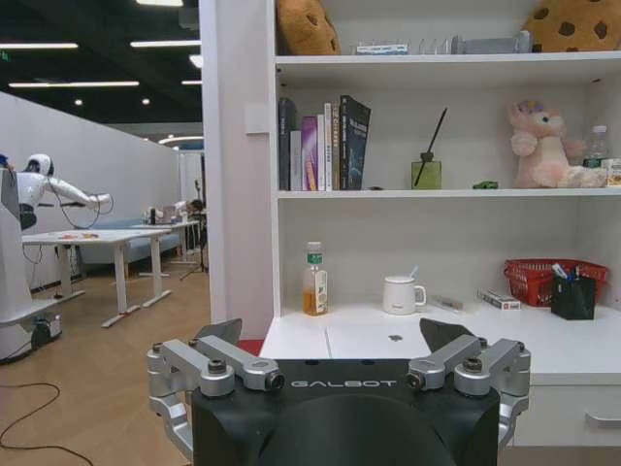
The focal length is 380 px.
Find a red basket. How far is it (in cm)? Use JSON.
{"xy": [529, 276], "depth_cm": 111.0}
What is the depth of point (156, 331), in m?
3.115
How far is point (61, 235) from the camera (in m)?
3.571
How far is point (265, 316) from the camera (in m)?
1.315
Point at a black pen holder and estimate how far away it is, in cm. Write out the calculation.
Location: (572, 295)
Edges: (572, 320), (574, 281)
Size in the image = sqrt((574 - 572)^2 + (320 - 281)^2) = 39 px
Real size ≈ 10.4 cm
Distance from the camera = focal length * real size / size in the image = 380 * 10.4 / 39 = 101.3 cm
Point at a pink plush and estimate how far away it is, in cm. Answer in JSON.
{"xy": [541, 148], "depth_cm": 110.2}
